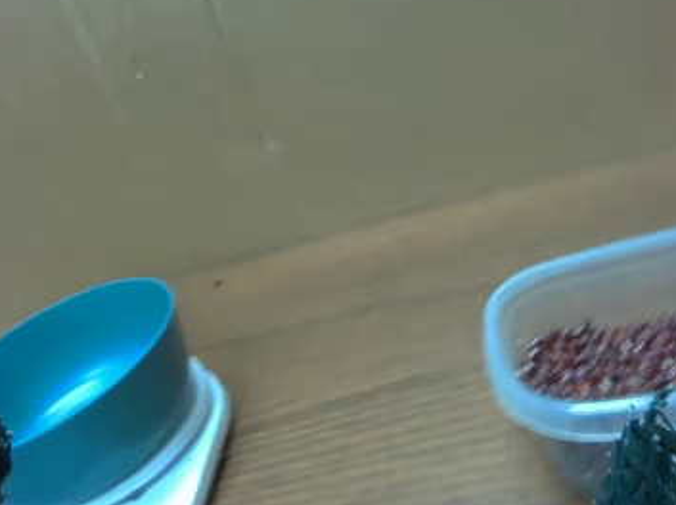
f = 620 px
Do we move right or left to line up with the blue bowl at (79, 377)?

left

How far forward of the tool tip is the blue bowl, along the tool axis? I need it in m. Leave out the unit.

0.291

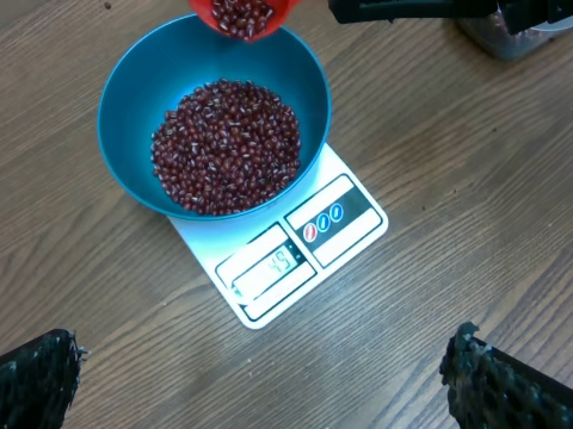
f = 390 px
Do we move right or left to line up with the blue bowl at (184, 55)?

left

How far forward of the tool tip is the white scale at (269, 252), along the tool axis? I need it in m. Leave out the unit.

0.211

